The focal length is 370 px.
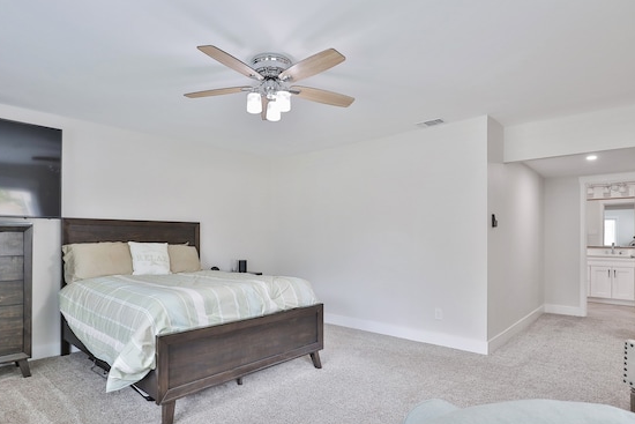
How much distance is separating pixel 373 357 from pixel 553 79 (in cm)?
284

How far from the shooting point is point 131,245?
389 cm

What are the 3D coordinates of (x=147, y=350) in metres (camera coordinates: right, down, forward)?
(-1.06, 0.86, 2.22)

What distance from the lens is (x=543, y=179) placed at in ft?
19.9

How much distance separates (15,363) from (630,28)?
4.98m

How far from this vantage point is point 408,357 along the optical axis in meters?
3.67

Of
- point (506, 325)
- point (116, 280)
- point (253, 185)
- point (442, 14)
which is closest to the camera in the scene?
point (442, 14)

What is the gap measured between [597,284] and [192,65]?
7.54 m

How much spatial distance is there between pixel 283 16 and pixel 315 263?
3725 mm

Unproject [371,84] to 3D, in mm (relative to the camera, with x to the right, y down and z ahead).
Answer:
(428, -1027, 3071)

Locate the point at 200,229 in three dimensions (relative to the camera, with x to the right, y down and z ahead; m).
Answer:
(-1.58, 0.23, 4.89)

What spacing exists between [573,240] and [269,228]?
4.67 meters

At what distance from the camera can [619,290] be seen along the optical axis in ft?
21.6

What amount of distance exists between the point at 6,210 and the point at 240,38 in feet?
9.23

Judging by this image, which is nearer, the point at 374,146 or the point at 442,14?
the point at 442,14

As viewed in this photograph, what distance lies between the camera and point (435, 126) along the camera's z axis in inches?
167

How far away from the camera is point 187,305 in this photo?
8.00ft

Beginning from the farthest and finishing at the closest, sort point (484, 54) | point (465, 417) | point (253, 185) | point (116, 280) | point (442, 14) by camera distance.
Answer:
point (253, 185), point (116, 280), point (484, 54), point (442, 14), point (465, 417)

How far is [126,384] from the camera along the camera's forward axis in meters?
2.24

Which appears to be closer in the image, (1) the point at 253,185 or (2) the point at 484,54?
(2) the point at 484,54

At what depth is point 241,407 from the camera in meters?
2.54

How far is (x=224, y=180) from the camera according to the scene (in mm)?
5257

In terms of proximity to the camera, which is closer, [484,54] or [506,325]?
[484,54]
